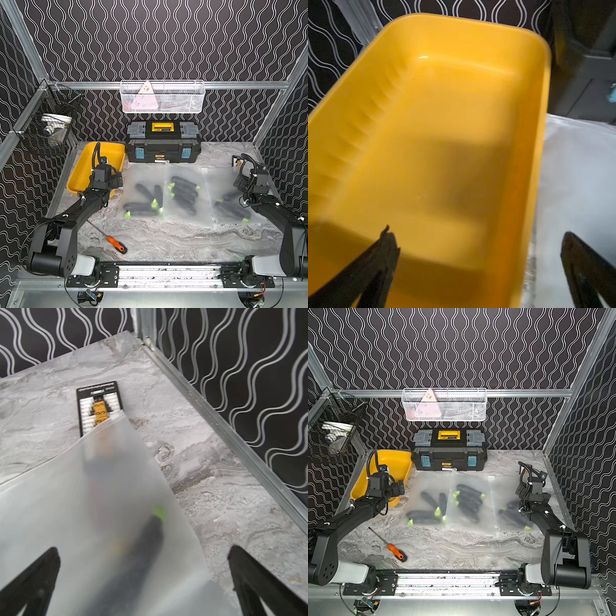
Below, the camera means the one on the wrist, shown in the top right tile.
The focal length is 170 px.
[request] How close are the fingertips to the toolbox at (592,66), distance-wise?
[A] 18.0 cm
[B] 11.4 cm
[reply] A
